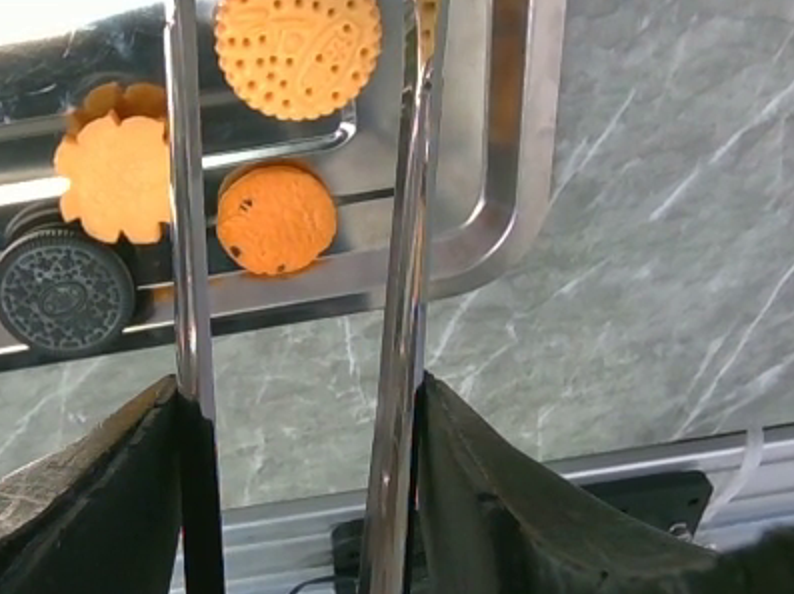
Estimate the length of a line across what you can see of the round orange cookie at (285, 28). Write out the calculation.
Actual span ≈ 4.9 cm
Edge pixels: (215, 28), (383, 28)
Span in the image = 383 − 215 = 168 px
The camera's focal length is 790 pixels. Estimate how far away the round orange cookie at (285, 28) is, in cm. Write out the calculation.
Distance = focal length × actual span ÷ span in the image = 790 × 4.9 ÷ 168 = 23.0 cm
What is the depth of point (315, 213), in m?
0.269
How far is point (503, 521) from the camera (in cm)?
8.1
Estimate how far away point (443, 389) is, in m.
0.136
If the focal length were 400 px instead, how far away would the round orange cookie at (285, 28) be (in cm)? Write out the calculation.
Distance = focal length × actual span ÷ span in the image = 400 × 4.9 ÷ 168 = 11.7 cm
